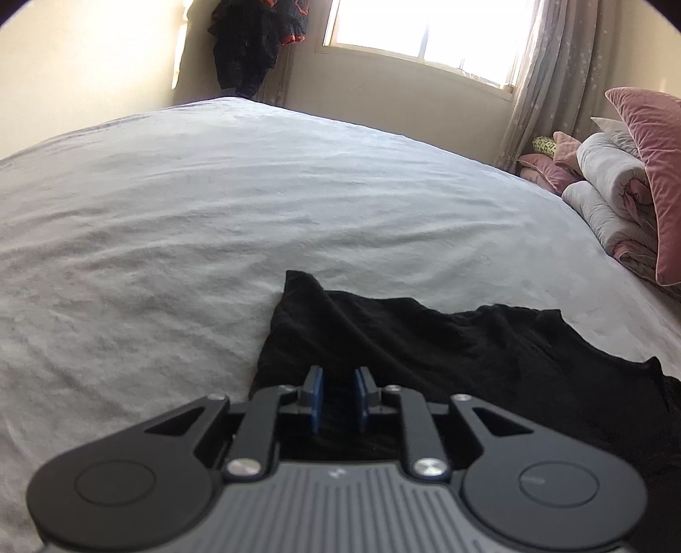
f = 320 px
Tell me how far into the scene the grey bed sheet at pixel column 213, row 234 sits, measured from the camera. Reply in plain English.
Its depth is about 25.1 centimeters.
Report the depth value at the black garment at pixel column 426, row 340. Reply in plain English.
19.7 centimeters from the camera.
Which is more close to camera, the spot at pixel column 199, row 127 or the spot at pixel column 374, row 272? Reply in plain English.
The closer one is the spot at pixel column 374, row 272.
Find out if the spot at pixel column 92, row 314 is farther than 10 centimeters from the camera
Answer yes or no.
Yes.
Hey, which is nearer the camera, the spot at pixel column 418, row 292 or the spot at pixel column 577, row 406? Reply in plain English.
The spot at pixel column 577, row 406 is nearer.
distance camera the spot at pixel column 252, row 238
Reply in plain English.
25.8 centimeters or so.
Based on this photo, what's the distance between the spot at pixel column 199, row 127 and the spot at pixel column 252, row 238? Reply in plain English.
I get 62.1 centimeters.
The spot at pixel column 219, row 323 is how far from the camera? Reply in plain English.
The spot at pixel column 219, row 323 sits about 17.8 centimeters away.
